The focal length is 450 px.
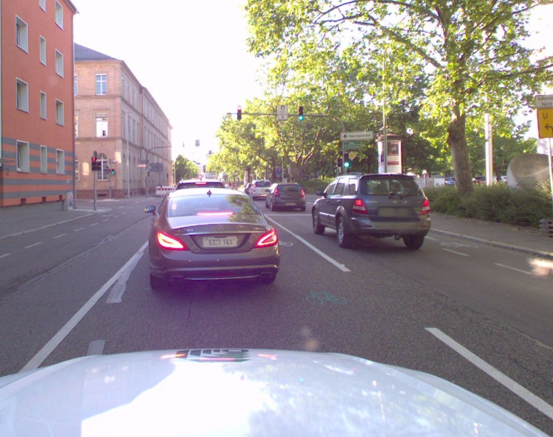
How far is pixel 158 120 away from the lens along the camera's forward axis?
69.6 meters

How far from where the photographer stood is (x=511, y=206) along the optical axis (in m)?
14.7

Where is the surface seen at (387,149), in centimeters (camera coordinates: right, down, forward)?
(652, -434, 2916)

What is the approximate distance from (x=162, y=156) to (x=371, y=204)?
68009 mm

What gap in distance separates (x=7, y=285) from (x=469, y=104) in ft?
59.3

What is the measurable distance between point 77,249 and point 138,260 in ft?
8.87

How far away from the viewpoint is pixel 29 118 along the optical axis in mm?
19089

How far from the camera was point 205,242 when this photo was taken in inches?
227

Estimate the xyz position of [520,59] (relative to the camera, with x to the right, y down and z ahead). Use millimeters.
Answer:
(9130, -6119, 18578)

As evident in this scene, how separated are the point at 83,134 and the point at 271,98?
24.7 meters

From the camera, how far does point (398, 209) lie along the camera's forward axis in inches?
393

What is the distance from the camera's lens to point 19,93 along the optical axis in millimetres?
18734

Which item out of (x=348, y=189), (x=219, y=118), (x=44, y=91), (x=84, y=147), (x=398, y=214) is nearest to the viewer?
(x=398, y=214)

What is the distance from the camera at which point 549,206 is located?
1298 centimetres

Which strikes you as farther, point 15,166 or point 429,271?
point 15,166

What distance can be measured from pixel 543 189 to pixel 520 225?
1.46m

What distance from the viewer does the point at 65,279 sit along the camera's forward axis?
23.0 feet

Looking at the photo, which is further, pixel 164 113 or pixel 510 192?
pixel 164 113

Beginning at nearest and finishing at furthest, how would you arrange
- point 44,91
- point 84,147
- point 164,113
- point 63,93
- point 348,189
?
point 348,189
point 44,91
point 63,93
point 84,147
point 164,113

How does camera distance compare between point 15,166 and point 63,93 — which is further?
point 63,93

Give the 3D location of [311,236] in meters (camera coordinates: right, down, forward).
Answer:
(0.80, 0.45, 12.63)

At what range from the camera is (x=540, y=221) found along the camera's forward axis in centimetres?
1336

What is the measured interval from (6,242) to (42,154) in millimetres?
11187
